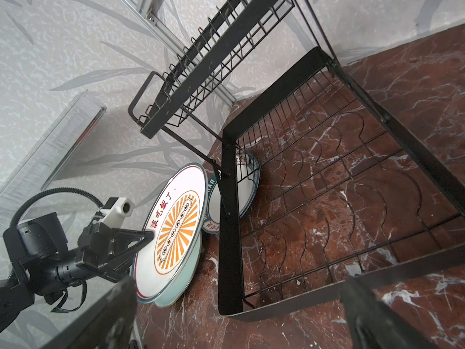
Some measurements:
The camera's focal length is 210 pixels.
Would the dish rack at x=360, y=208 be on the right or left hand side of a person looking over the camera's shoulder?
Right.
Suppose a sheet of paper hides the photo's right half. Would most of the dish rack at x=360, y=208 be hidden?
Yes.
